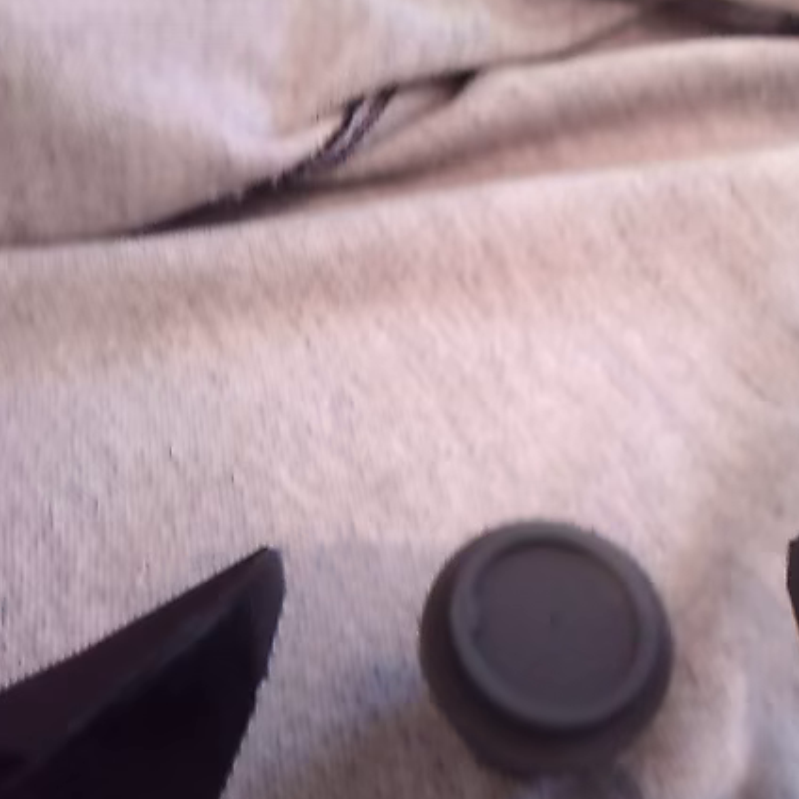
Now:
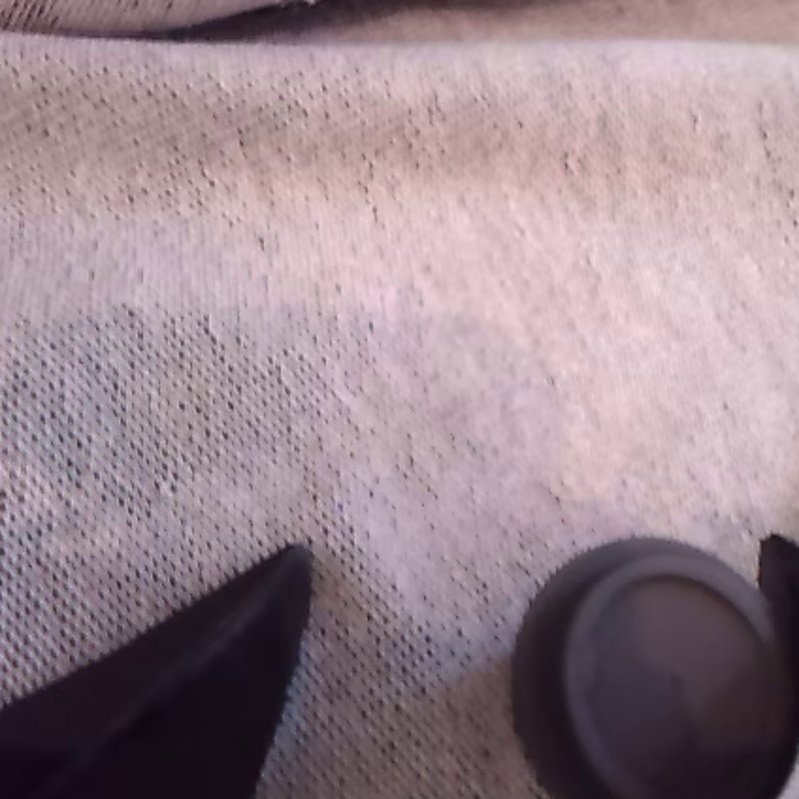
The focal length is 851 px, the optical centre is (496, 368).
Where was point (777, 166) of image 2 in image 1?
[641, 256]
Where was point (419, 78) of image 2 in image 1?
[327, 233]
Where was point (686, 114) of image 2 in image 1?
[554, 228]
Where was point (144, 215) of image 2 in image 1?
[115, 372]
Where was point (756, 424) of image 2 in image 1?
[654, 459]
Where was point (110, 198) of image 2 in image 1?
[86, 363]
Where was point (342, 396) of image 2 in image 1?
[288, 487]
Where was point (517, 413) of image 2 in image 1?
[443, 479]
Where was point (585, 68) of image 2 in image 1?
[463, 207]
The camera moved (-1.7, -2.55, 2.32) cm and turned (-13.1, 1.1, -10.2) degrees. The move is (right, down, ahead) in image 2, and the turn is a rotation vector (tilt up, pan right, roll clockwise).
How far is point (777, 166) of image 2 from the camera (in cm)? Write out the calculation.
Same point in image 1: (641, 256)
Lens distortion: small
Corrected for the turn = (641, 256) rotated by (13.1, -1.1, 10.2) degrees = (668, 78)
Disparity in x = 668 - 777 = -109 px
Pixels from centre = 668 - 496 = 172 px
Depth = (focal length * move right - pixels from centre * move ahead) / disparity = (851 * (-1.7) - 172 * 2.32) / (-109) = (-1446.7 - 399.04) / (-109) = -1845.74 / (-109) = 16.9 cm
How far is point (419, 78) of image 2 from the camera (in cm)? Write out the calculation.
Same point in image 1: (327, 233)
Lens distortion: small
Corrected for the turn = (327, 233) rotated by (13.1, -1.1, 10.2) degrees = (344, -10)
Disparity in y = -10 - 78 = -88 px
Pixels from centre = -10 - 368 = -378 px
Depth = (focal length * move down - pixels from centre * move ahead) / disparity = (851 * (-2.55) - (-378) * 2.32) / (-88) = (-2170.05 - (-876.96)) / (-88) = -1293.09 / (-88) = 14.7 cm
